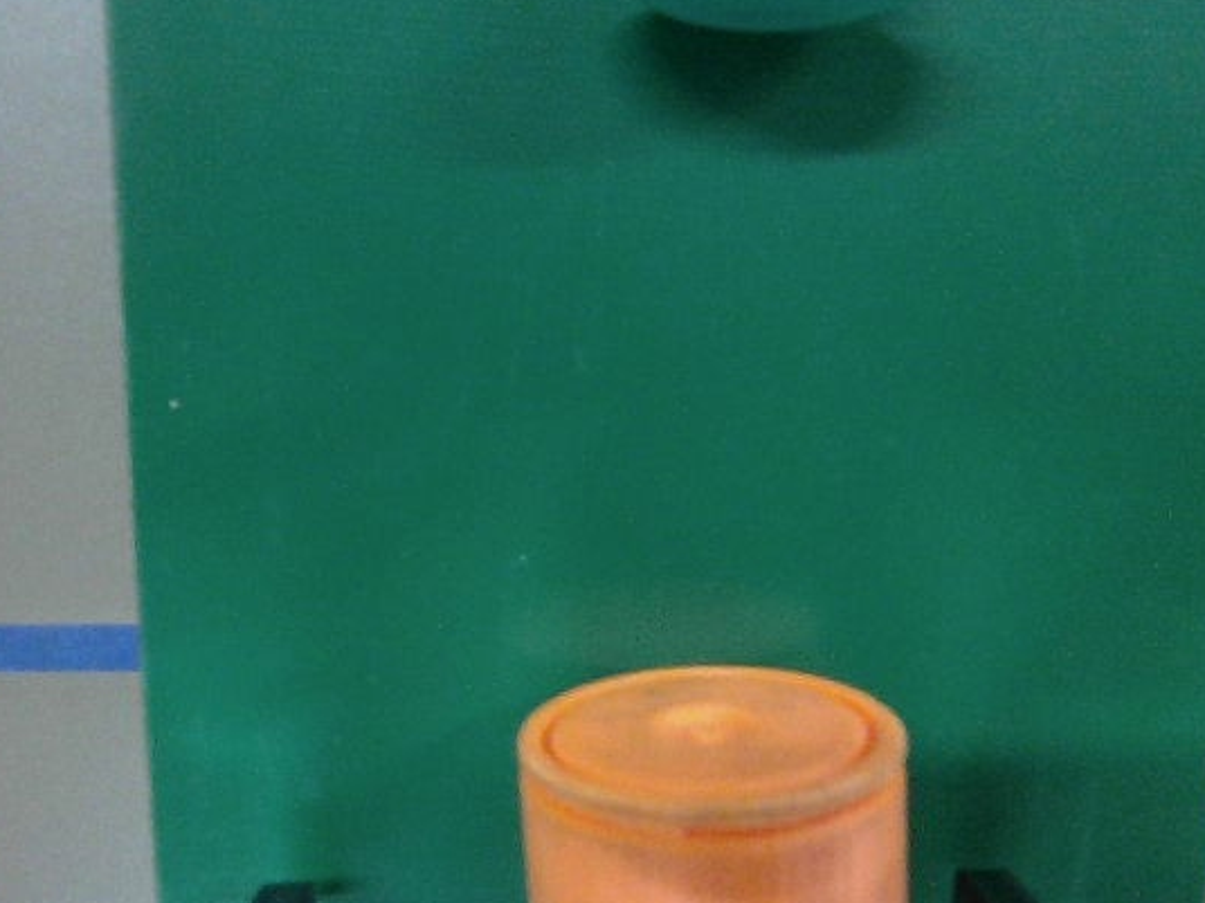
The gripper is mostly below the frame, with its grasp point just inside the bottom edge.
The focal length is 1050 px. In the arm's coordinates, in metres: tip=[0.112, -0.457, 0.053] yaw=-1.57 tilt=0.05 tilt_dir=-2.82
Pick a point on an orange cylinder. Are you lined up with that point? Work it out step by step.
Orange cylinder: at (711, 863)
Spot straight below the gripper: (627, 899)
Offset right in the image ≈ 0.007 m
Offset up in the image ≈ 0.023 m
Image right, in the arm's axes = (cos(yaw), sin(yaw)) = (cos(-1.57), sin(-1.57)) = (0.001, -1.000)
Image up, in the arm's axes = (-sin(yaw), cos(yaw)) = (1.000, 0.001)
Move = offset right * image right + offset up * image up = 0.007 * (0.001, -1.000) + 0.023 * (1.000, 0.001) = (0.023, -0.007) m
Goal = tip + move = (0.112, -0.457) + (0.023, -0.007) = (0.135, -0.464) m
Distance to move = sqrt(0.023^2 + (-0.007)^2) = 0.024 m
Lined up (within 0.02 m)? 0.024 >= 0.02, so no
